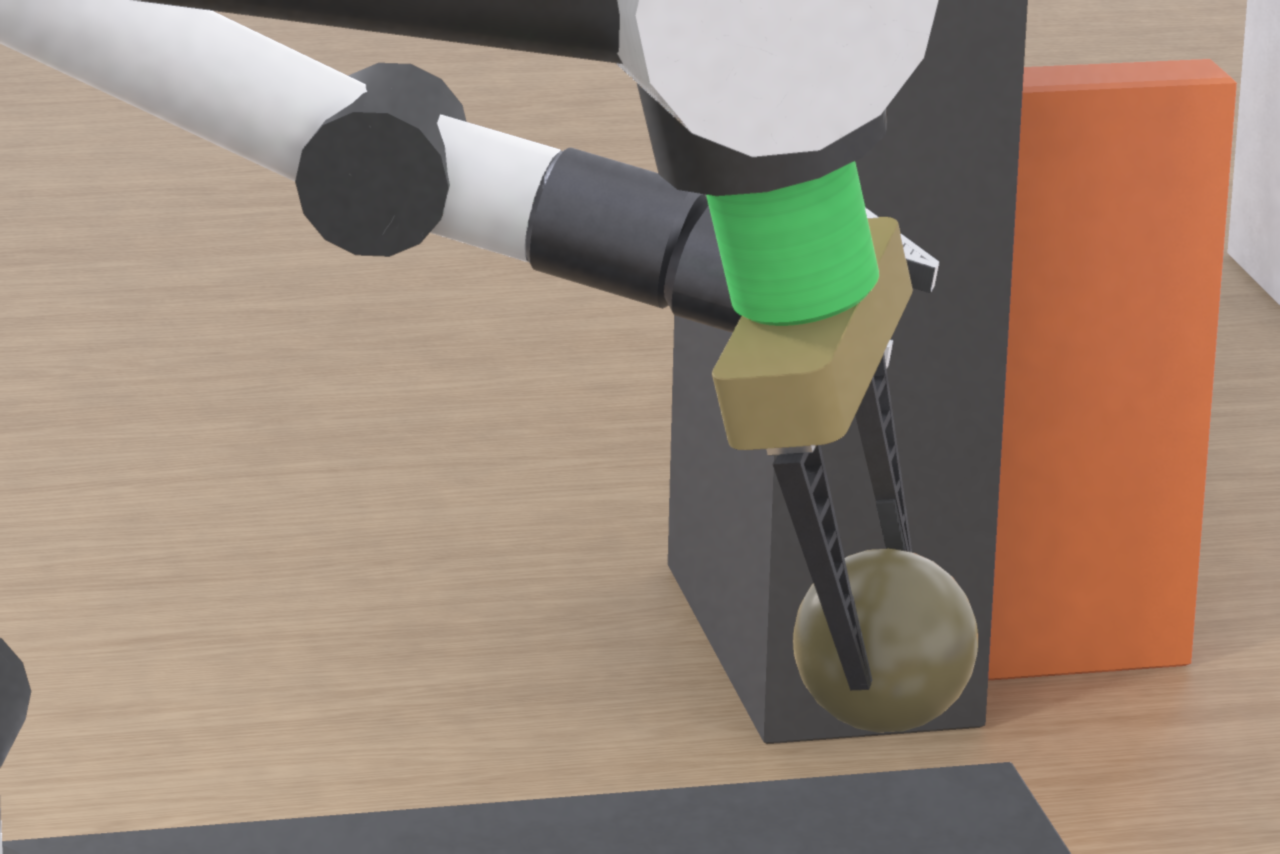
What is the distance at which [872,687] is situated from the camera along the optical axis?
150.7 cm

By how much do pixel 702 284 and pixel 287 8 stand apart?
1.086 ft

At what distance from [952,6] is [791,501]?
201.2 cm

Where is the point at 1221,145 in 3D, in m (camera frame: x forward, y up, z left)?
(3.616, 0.241, -0.497)

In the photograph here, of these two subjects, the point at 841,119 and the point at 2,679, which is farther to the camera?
the point at 2,679

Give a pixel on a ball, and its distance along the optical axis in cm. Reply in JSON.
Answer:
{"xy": [898, 643], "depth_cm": 150.3}

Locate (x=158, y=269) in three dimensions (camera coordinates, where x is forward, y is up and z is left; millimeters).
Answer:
(4709, 175, 536)

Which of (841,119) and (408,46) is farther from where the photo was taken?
(408,46)

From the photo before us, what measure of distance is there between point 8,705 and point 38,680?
6.552 ft

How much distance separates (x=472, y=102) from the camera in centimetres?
529.7

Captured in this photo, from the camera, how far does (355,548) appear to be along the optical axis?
4.009 m

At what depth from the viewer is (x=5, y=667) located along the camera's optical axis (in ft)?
5.786

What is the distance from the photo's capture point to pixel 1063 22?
5679 millimetres

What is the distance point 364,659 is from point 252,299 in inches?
36.65

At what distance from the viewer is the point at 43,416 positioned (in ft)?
14.104

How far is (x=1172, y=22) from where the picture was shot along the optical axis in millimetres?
5690

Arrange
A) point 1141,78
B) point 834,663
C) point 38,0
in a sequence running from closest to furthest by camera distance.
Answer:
point 834,663, point 38,0, point 1141,78

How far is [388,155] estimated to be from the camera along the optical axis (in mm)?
1661
